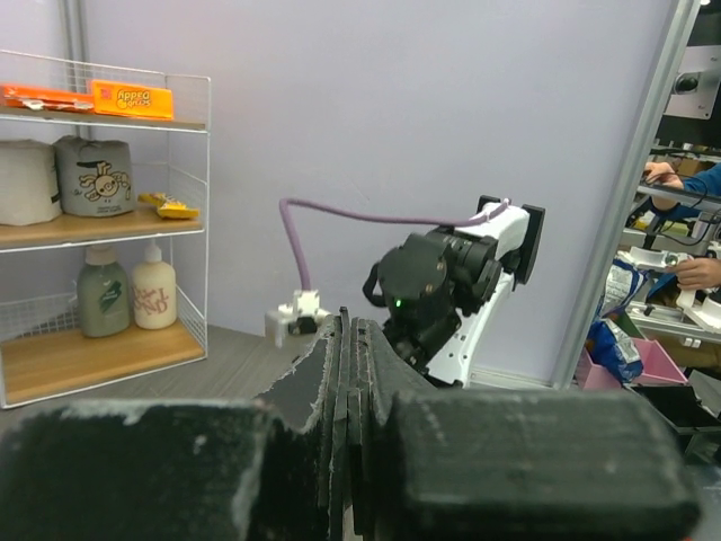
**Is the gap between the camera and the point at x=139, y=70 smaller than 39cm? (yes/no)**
no

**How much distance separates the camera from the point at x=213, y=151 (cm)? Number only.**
84.2

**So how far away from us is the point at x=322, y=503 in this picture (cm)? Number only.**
6.6

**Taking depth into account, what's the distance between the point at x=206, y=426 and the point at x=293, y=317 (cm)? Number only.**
32.2

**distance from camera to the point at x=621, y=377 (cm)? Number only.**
79.8

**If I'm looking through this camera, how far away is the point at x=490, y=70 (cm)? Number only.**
70.9

